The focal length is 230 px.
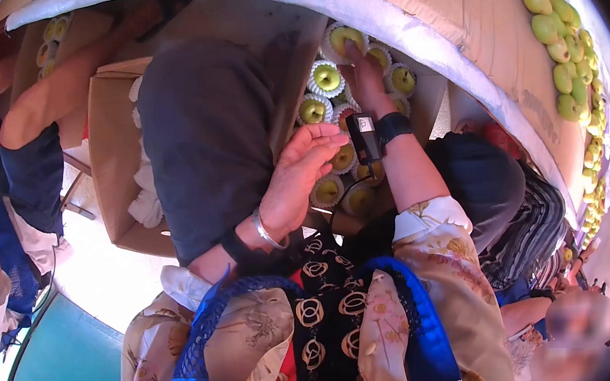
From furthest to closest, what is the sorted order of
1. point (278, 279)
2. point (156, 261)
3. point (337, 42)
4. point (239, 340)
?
point (156, 261)
point (337, 42)
point (278, 279)
point (239, 340)

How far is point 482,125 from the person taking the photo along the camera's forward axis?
63.4 cm

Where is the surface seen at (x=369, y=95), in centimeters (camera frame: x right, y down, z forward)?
(9.7, -14.2, 32.0)

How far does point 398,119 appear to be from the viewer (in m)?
0.296

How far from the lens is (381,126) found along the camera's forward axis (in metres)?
0.304

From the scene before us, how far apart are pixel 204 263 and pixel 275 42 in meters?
0.527

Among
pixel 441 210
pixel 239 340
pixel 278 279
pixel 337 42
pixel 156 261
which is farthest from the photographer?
pixel 156 261

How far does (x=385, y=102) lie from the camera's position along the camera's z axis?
309mm

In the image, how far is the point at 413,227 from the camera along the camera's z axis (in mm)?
252

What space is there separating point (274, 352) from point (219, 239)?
5.05 inches

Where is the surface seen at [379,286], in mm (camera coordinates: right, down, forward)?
(78, 98, 219)

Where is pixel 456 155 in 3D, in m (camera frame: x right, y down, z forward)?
(0.226, -0.053, 0.291)

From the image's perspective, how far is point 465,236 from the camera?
0.712 feet

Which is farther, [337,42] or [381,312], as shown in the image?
[337,42]

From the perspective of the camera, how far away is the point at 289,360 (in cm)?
16.6

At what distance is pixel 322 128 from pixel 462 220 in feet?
0.652

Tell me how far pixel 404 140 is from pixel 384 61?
23.0 centimetres

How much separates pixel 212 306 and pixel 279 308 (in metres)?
0.067

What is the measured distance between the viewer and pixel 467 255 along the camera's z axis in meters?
0.210

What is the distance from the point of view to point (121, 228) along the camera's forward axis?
438 millimetres

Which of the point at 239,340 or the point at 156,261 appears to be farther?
the point at 156,261

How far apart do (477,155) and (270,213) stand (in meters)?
0.297
